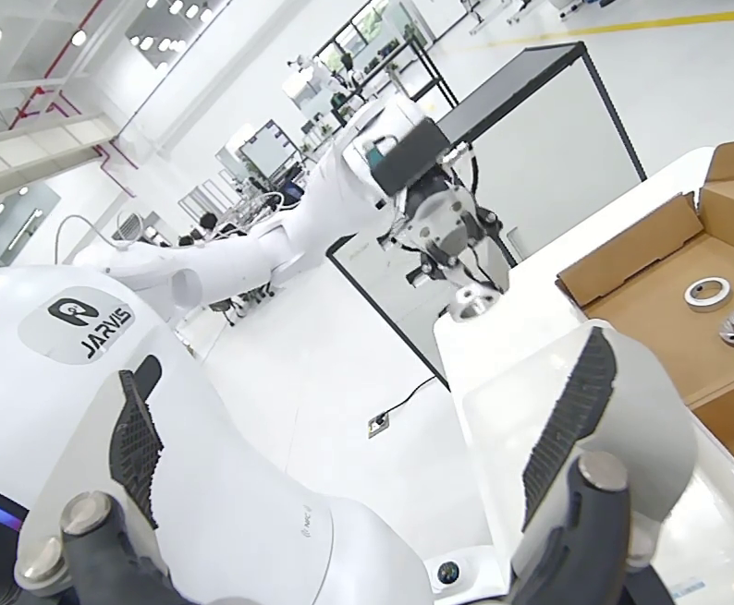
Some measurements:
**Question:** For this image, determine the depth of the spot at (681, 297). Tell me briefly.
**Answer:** 22.8 in from the camera.

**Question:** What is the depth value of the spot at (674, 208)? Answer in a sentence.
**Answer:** It's roughly 25.1 in from the lens.

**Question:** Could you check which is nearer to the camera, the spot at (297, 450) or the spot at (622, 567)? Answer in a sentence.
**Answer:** The spot at (622, 567) is closer to the camera.

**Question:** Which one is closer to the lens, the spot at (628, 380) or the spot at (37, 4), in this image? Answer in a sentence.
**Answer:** The nearer one is the spot at (628, 380).

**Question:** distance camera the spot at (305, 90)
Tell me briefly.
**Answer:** 212.3 in.

